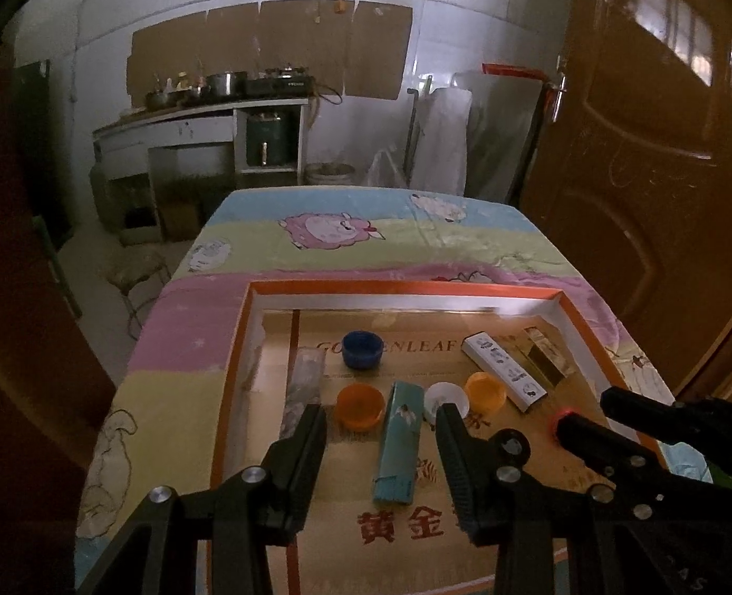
Query: Give me the range from the camera to the surface at (161, 123).
Result: That's 1.181m.
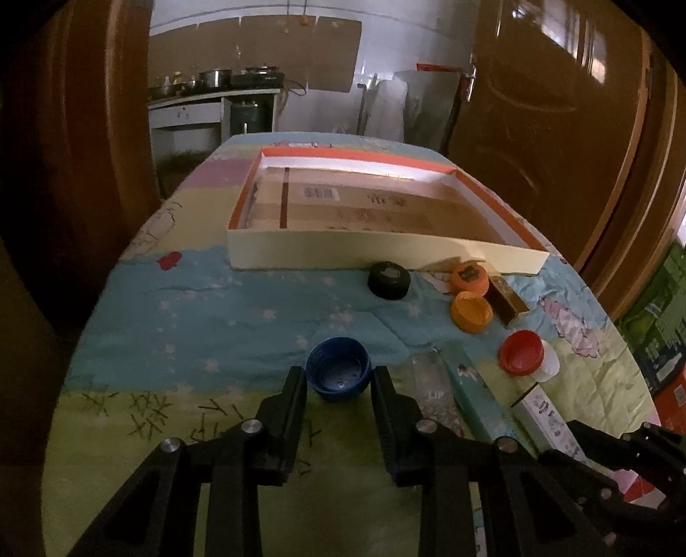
Query: Give me the range from the camera to the surface at (285, 292).
Result: That's 0.175m.
